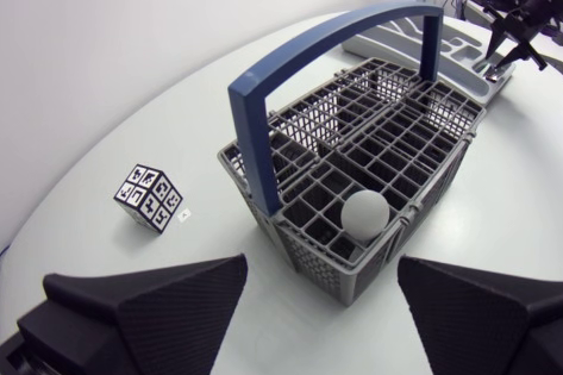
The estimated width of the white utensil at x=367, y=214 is 1.1 in.
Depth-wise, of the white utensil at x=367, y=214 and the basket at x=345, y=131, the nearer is the white utensil.
